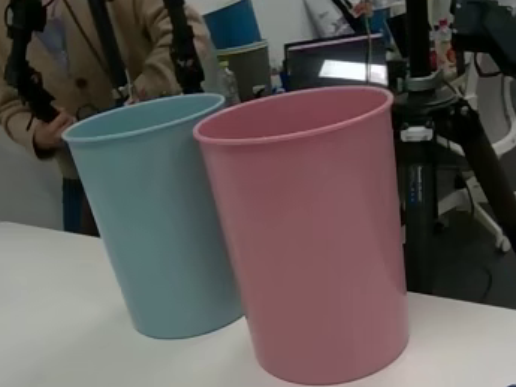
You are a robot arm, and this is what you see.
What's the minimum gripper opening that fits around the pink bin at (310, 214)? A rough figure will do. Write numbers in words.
five inches
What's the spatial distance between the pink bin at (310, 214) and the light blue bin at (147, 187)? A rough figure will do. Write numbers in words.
seven inches
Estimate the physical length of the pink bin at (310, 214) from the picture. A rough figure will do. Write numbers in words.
ten inches
